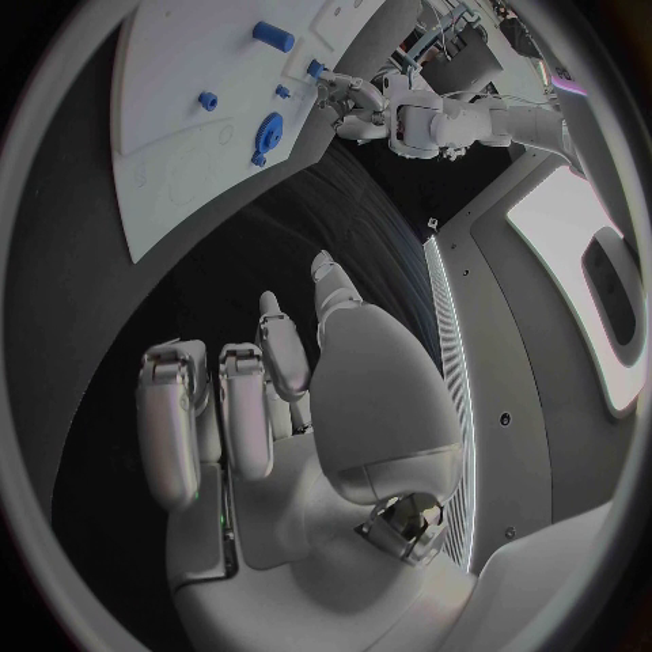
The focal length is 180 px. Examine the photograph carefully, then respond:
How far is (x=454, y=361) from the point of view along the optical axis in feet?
4.688

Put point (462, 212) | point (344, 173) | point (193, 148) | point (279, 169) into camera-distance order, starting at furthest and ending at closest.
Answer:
point (462, 212)
point (344, 173)
point (279, 169)
point (193, 148)

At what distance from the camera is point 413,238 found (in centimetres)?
268.9

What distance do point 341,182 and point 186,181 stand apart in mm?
1814

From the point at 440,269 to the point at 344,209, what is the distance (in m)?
1.789

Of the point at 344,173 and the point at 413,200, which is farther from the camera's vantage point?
the point at 413,200

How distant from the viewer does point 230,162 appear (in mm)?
201

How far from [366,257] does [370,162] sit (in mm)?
2146

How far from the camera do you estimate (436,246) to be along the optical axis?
105.15 inches

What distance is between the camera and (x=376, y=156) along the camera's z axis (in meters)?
2.431

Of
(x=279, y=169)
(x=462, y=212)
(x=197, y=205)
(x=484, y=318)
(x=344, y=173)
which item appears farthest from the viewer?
(x=462, y=212)

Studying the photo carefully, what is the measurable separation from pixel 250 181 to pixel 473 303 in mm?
2143

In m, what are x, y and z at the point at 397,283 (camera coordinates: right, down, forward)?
(0.701, -0.313, 1.573)

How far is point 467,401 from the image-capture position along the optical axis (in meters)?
1.128

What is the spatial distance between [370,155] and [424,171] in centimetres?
93.7

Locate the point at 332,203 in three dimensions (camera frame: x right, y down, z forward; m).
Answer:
(0.089, -0.771, 1.312)

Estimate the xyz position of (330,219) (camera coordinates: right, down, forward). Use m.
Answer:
(0.071, -0.604, 1.212)

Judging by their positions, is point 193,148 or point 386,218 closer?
point 193,148

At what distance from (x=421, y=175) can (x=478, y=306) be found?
2080mm

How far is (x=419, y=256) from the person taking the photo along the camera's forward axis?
246.6cm

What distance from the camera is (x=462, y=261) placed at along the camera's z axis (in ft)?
6.434

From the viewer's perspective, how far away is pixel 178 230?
0.200m

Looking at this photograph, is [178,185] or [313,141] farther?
[313,141]
